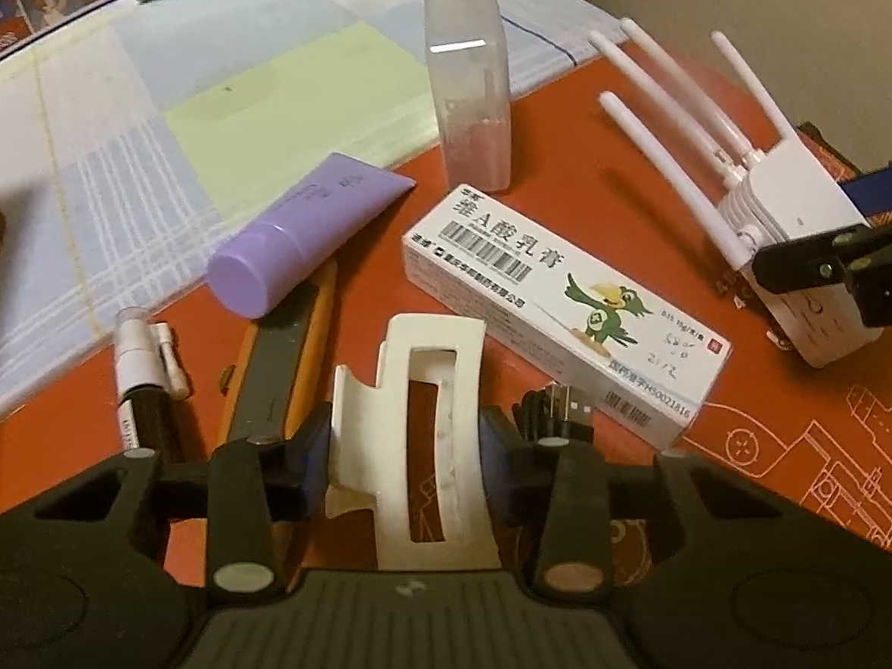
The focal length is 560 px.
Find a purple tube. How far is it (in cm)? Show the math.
Pixel: (295, 234)
Edge pixels: (280, 198), (329, 255)
Span in the image = sqrt((329 - 280)^2 + (255 - 198)^2) = 75 px
Physical span: about 2.9 cm
Distance = focal length * physical span / span in the image = 560 * 2.9 / 75 = 21.7 cm
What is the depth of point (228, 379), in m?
0.201
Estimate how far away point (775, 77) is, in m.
0.667
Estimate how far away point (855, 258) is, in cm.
13.5
